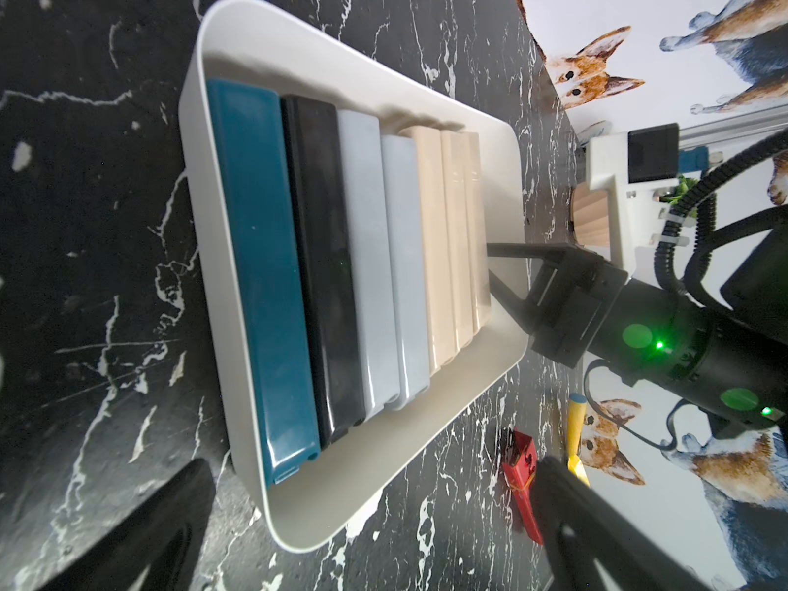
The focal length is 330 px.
Give the along-axis distance from the fingertip plane to the beige bar at [442, 349]. I need it in inches.
=> 4.1 in
The beige bar at [442, 349]: left or right of the hand?
=> right
